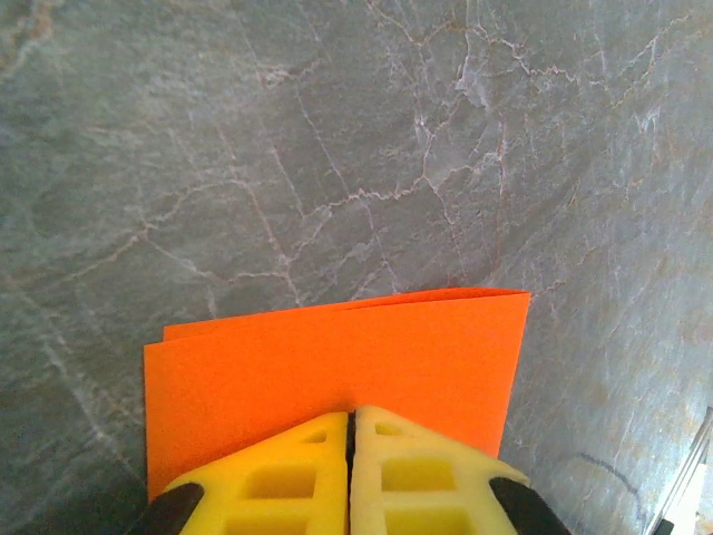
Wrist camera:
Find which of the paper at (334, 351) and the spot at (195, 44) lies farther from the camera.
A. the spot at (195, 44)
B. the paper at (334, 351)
B
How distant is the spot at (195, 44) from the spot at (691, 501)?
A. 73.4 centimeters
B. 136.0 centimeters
A
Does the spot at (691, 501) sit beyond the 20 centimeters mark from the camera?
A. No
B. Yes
B
